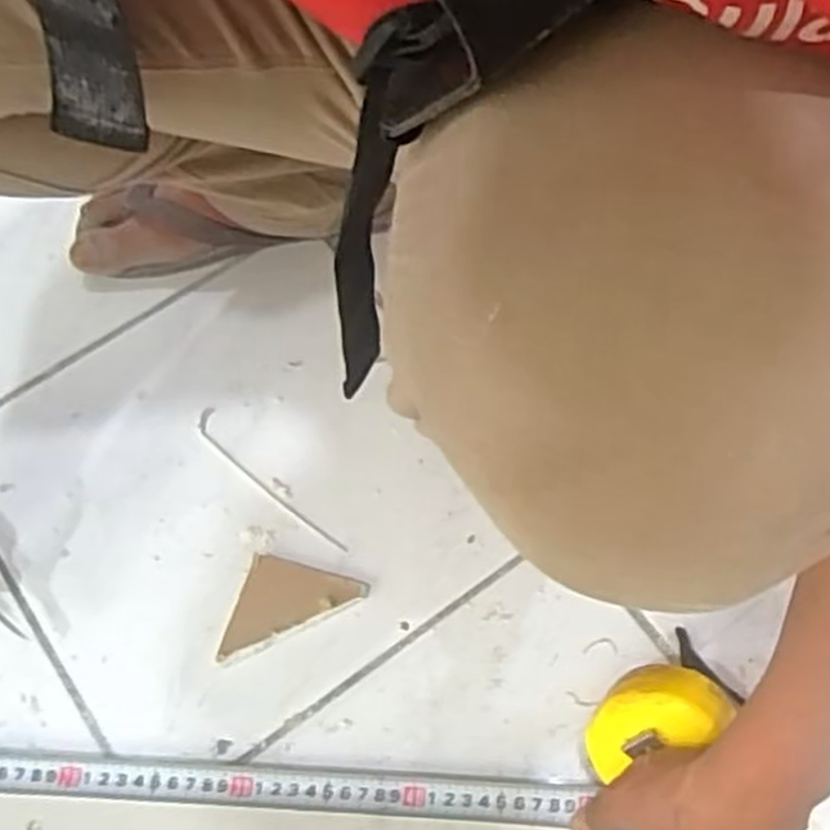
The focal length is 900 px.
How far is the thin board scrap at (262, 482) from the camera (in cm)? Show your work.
Edge pixels: (204, 408), (341, 552)
Physical size ≈ 12.9 cm
Size in pixels = sqrt((341 - 204)^2 + (552 - 408)^2) = 199 px
Distance from the camera = focal length * physical size / size in pixels = 900 * 12.9 / 199 = 58.3 cm
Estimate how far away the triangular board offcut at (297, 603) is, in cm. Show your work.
Edge pixels: (215, 657), (369, 586)
Physical size ≈ 10.3 cm
Size in pixels = sqrt((369 - 215)^2 + (657 - 586)^2) = 170 px
Distance from the camera = focal length * physical size / size in pixels = 900 * 10.3 / 170 = 54.5 cm
